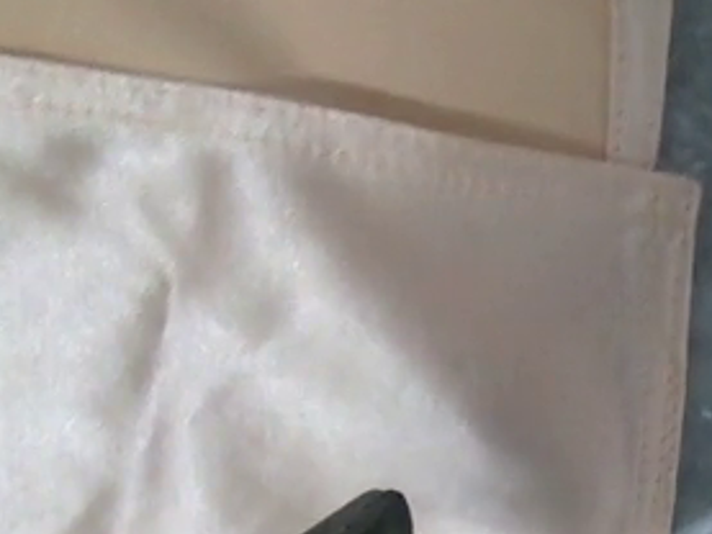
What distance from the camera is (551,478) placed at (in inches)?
7.20

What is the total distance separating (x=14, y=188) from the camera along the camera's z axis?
0.610 feet

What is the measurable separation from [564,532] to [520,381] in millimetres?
27

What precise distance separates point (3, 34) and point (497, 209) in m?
0.075

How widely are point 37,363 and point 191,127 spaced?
1.74 inches

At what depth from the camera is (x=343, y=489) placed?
7.36 inches

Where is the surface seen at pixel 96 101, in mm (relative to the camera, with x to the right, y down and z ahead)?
(-37, -24, 183)

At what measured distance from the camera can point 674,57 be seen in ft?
0.568

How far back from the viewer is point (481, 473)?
184mm

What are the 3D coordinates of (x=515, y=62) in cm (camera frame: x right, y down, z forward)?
(2.5, -3.1, 17.5)

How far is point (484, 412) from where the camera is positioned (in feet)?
0.600

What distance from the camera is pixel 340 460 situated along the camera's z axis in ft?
0.612

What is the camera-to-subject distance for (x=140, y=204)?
184mm

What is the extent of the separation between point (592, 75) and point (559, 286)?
3.3 centimetres

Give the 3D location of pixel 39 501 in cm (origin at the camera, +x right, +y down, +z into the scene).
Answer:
(-4.9, 3.8, 19.1)

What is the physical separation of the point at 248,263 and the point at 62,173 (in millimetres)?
30

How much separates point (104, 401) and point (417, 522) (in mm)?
53

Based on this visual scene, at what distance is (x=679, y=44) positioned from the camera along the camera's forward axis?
17.3 centimetres
